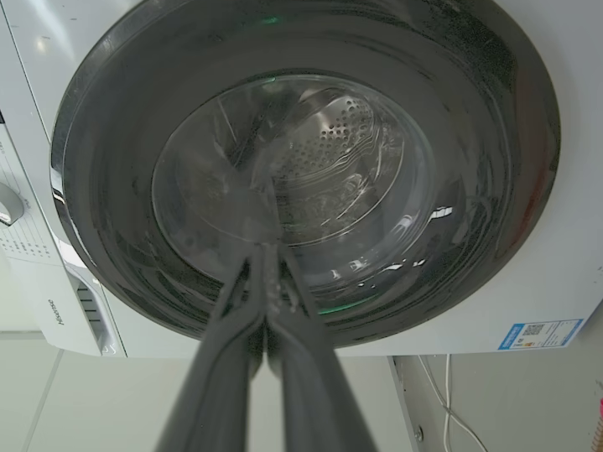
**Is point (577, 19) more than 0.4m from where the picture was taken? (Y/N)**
N.

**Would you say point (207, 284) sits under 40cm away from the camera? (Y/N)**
N.

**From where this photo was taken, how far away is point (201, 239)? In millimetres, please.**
It's 487mm away.

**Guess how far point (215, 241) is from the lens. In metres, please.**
Depth: 0.49m.

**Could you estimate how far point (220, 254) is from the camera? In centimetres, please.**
50cm from the camera.

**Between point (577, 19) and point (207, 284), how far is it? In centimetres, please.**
Around 43cm, point to point.

